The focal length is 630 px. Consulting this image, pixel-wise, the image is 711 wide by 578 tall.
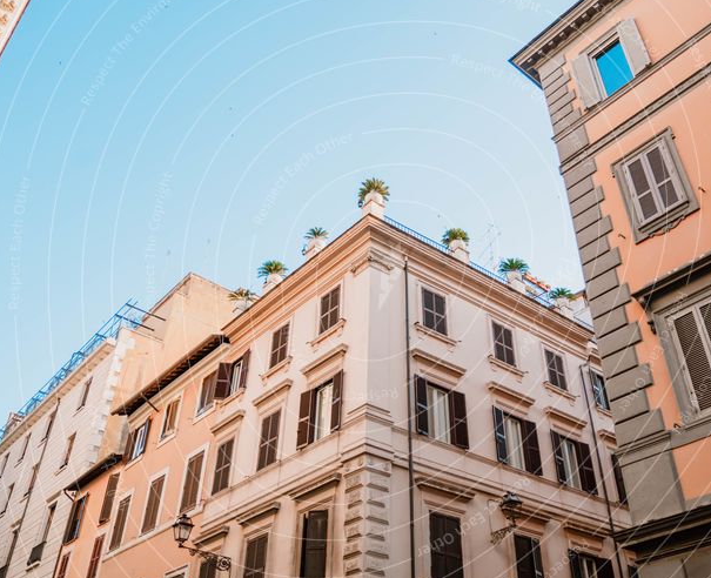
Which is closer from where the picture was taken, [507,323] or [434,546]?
[434,546]

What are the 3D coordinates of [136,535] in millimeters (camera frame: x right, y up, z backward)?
(-7327, -8286, -21185)

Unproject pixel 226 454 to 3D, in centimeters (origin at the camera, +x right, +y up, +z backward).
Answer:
(-397, -510, -1936)

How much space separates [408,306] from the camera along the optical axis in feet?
58.2

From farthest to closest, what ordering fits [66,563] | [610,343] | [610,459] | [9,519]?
[9,519] > [66,563] > [610,459] > [610,343]

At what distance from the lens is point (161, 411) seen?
2438 centimetres

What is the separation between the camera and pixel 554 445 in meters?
19.0

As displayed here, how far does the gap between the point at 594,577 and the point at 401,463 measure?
293 inches

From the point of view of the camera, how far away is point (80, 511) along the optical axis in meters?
25.7

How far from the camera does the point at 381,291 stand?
1738 centimetres

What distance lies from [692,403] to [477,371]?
33.7 feet

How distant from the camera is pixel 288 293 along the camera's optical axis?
66.2 feet

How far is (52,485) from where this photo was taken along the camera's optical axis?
94.2ft

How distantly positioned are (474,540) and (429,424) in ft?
10.0

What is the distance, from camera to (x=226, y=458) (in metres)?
19.2

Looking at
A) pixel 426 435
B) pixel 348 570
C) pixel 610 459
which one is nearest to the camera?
pixel 348 570

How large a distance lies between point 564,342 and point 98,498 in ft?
62.4

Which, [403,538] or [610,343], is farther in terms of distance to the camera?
[403,538]

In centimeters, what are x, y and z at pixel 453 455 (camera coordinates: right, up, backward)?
(255, -436, -1611)

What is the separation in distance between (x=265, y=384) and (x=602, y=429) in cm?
1155

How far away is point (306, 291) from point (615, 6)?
11.4 metres

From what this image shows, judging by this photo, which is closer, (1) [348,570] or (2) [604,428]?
(1) [348,570]

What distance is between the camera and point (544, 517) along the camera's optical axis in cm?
1697
